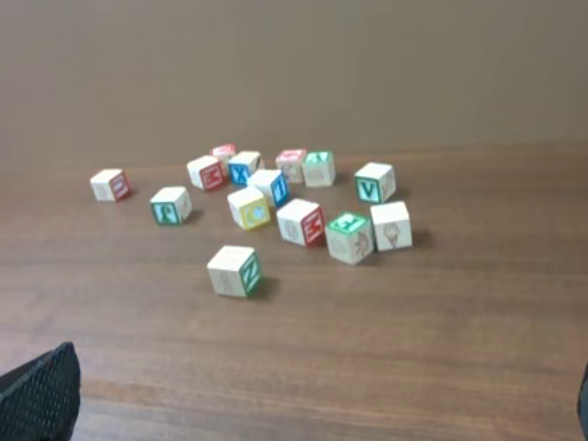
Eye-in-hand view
Which way, rightward or leftward in the camera's view, must the neighbour cube @ <247, 202> be slid to knock into the cat cube @ <346, 233>?
[A] leftward
[B] rightward
Answer: [B] rightward
Which direction, left or right as seen in the image, should the neighbour cube @ <247, 202> be nudged to get it farther from the cat cube @ <346, 233>?
[A] right
[B] left
Answer: [B] left
